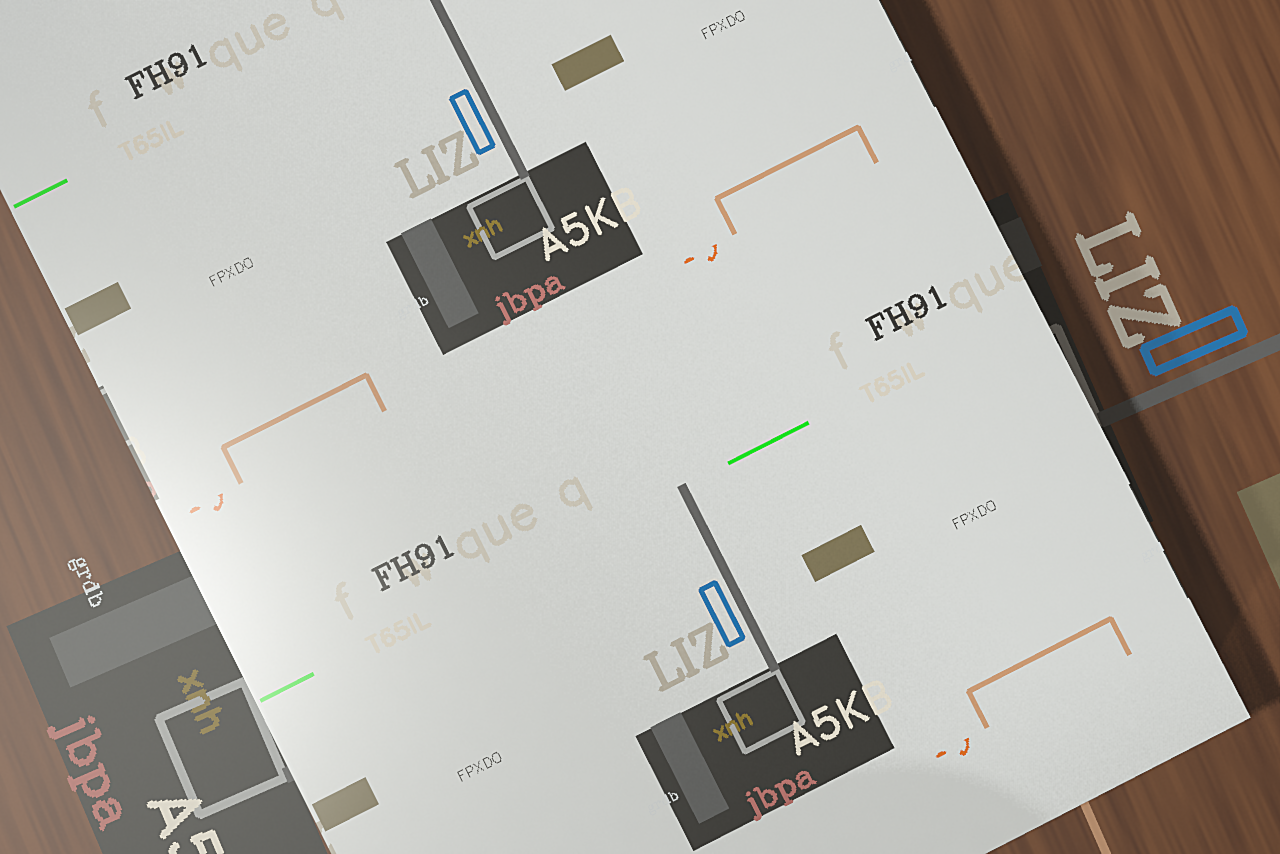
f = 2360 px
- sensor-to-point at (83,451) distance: 46.5cm
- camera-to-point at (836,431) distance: 43.3cm
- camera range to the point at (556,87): 43.5cm
